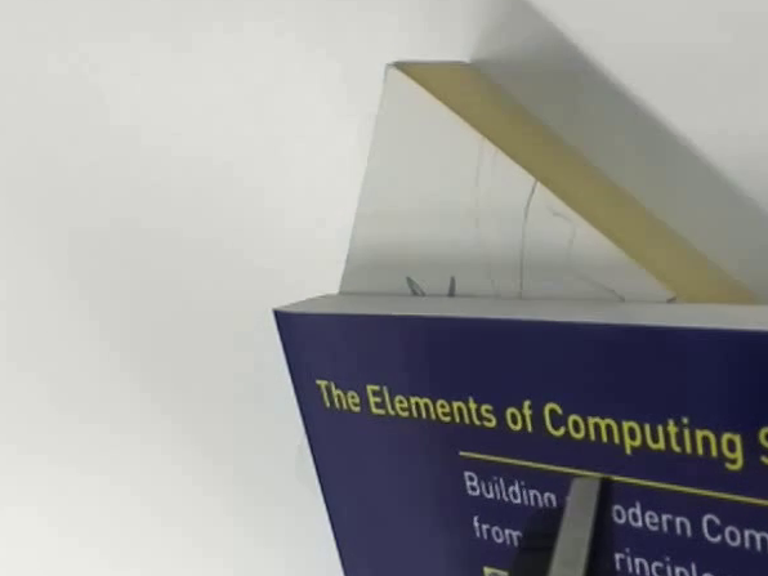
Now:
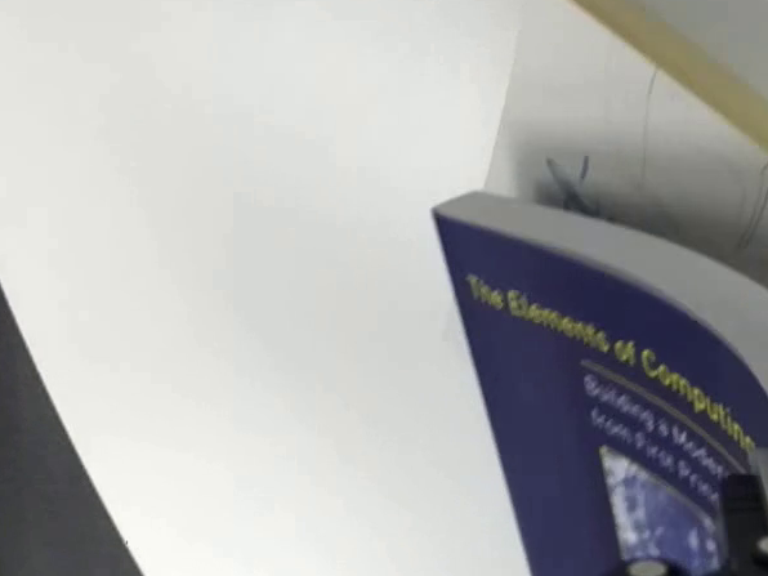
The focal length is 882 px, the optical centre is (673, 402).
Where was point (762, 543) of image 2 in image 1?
on the gripper
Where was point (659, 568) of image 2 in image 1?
on the gripper
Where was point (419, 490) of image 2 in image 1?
out of view
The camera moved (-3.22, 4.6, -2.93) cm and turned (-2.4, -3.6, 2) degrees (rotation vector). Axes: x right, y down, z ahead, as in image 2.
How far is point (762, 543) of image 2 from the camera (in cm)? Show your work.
Same point in image 1: it moves with the camera, so can't triangulate
Depth by eye ≈ 12.7 cm
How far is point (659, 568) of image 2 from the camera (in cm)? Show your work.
Same point in image 1: it moves with the camera, so can't triangulate
Depth by eye ≈ 12.2 cm
